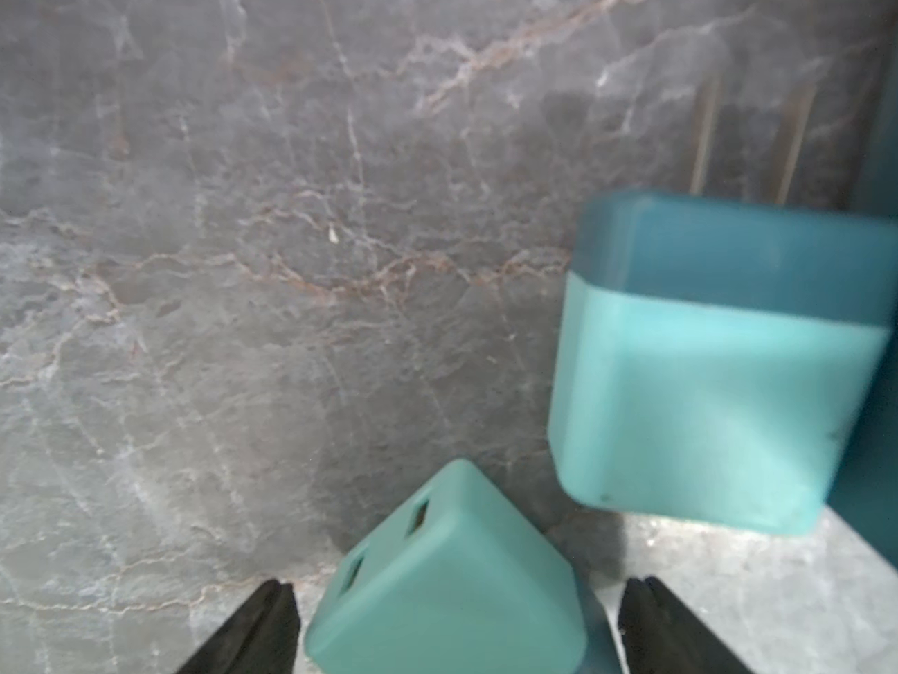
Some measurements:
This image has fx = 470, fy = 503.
Looking at this frame, how far are the fingertips from the teal plug at pixel x=460, y=637? About 1.9 cm straight-line.
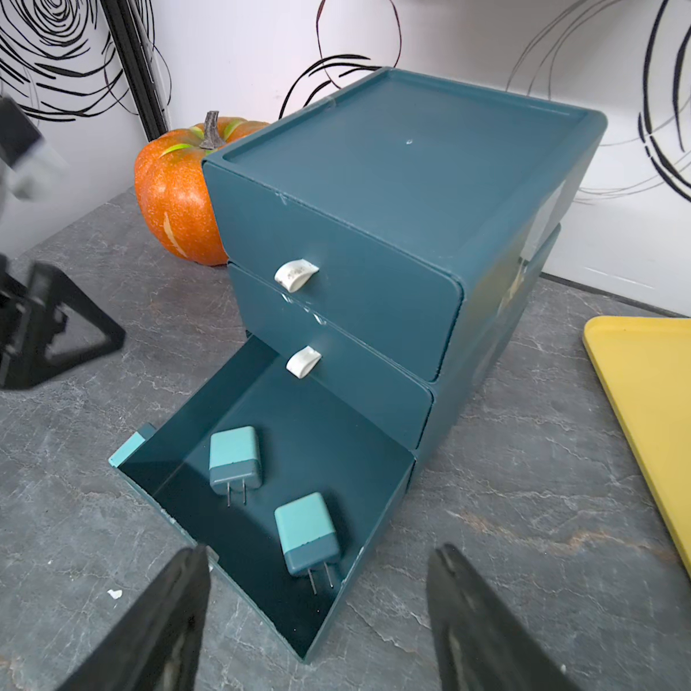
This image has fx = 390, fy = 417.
Looking at this frame, how far are the fingertips from the drawer at pixel x=372, y=384? About 17.3 cm straight-line.
